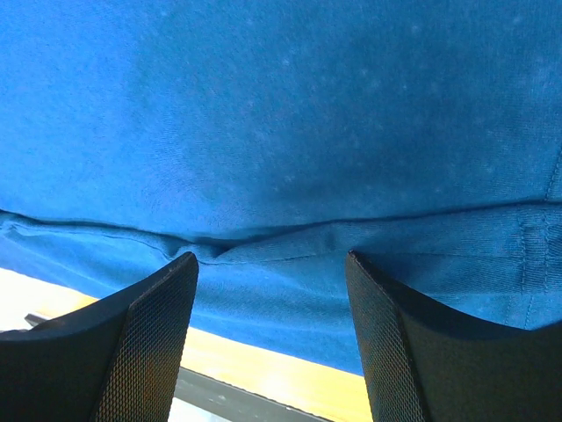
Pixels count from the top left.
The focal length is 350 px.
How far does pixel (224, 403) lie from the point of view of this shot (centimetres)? Depth: 42.8 centimetres.
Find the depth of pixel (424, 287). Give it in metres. It's 0.138 metres away.
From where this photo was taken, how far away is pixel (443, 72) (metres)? Roughly 0.092 metres from the viewpoint.
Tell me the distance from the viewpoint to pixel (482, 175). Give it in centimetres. Roughly 10.7 centimetres from the viewpoint.
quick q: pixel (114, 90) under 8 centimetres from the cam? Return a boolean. false
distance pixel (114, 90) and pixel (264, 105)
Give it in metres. Roughly 0.072 metres.
